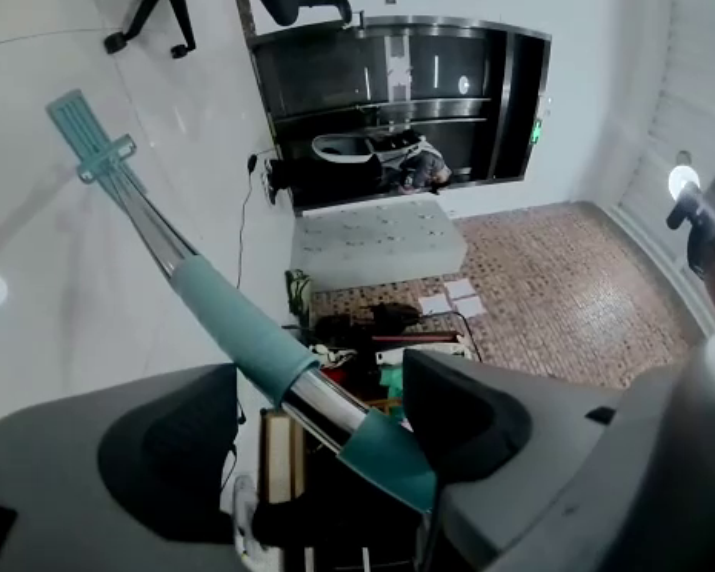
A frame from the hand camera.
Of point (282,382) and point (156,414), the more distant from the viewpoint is point (282,382).
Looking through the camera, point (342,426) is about 102mm away.
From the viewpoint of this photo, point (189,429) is 73mm away.
